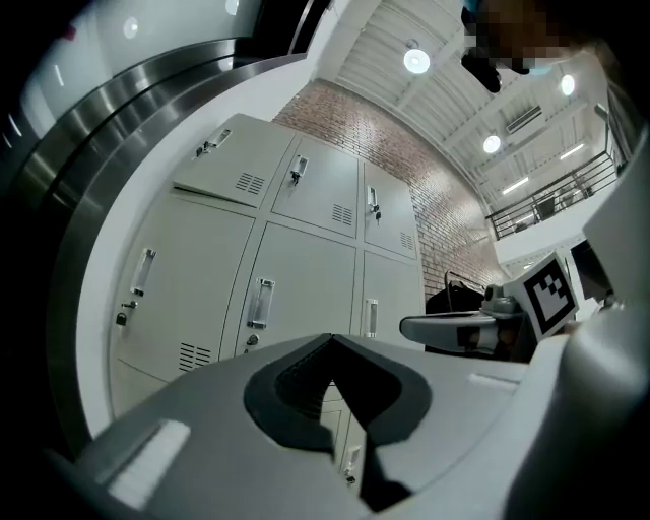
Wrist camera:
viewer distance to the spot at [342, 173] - 545 millimetres.
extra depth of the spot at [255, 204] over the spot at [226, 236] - 51 millimetres.
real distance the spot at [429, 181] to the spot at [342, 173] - 2150 millimetres.
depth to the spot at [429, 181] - 1892 millimetres.
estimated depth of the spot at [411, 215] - 639 millimetres.
